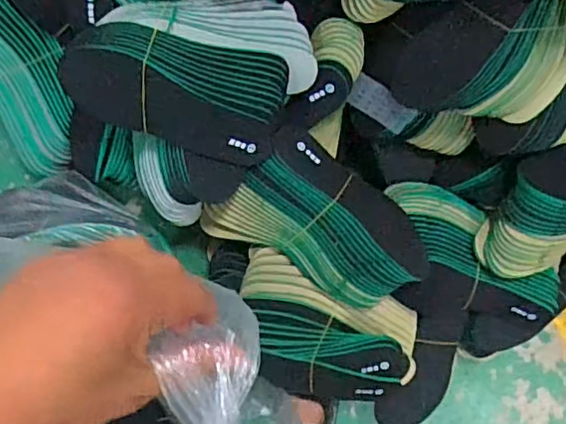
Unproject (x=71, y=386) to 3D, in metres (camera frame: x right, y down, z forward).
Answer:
(-0.083, 0.069, 0.230)

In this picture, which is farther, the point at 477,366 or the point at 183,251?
the point at 477,366

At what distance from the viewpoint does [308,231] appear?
726mm

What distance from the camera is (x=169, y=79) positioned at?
0.646 metres

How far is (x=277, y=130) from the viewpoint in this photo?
0.713 metres

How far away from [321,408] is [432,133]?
423mm

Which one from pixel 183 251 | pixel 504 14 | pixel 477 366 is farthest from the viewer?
pixel 477 366

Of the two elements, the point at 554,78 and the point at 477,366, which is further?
the point at 477,366

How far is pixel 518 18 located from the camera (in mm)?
646

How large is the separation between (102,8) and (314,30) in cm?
25.7

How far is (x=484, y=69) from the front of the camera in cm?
68.6

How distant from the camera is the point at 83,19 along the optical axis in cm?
72.3

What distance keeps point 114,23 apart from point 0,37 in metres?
0.197

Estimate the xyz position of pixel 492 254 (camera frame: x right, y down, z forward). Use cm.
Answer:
(28.5, 5.8, 79.3)

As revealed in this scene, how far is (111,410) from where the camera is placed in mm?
250

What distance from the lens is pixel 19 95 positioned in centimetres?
75.9

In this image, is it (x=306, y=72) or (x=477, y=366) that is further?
(x=477, y=366)

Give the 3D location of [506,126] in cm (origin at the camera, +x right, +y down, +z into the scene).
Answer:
(28.2, -10.8, 73.5)

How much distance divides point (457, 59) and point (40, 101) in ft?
1.738

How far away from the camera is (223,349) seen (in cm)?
27.8

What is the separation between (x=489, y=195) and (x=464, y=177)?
0.042m

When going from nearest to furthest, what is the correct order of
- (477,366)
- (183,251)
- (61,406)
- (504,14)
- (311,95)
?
(61,406) → (504,14) → (311,95) → (183,251) → (477,366)

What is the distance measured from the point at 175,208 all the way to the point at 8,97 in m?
0.267
